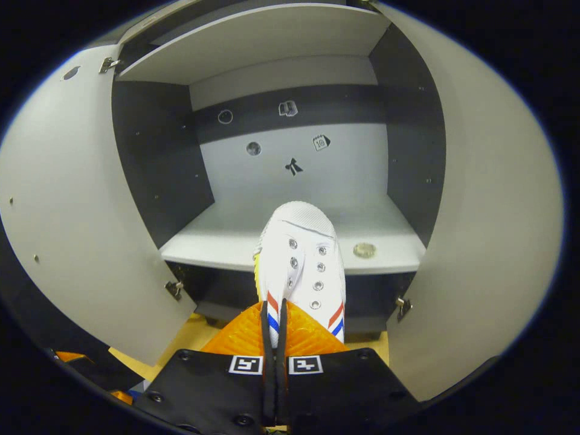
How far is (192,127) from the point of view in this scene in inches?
16.21

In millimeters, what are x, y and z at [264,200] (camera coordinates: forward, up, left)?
(511, 53, 69)

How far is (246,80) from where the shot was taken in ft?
1.15

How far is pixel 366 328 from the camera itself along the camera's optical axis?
0.31m

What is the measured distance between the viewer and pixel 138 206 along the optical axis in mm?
276

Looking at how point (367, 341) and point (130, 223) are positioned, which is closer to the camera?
point (130, 223)

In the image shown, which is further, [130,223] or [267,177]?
[267,177]

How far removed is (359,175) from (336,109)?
195mm

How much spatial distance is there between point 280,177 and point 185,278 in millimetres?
371

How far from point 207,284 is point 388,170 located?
590mm

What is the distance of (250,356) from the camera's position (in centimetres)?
6.5

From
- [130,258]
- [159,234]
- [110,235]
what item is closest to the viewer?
[110,235]

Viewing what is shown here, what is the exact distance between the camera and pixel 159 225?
0.33 m

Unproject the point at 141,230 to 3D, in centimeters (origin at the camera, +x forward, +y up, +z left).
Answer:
(28.1, -2.6, 27.9)

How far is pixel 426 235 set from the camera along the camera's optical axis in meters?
0.25

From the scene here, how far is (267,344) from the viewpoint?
83 mm

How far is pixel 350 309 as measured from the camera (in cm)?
36.5

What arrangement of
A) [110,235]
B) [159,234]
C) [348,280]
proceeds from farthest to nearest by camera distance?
[348,280] → [159,234] → [110,235]

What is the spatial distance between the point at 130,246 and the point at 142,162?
0.19 metres

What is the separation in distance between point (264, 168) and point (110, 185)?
0.36 meters

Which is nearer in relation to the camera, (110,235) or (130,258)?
(110,235)

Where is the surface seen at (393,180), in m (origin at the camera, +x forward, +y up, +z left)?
(0.408, 0.101, -0.249)

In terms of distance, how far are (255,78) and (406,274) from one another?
1.892 feet
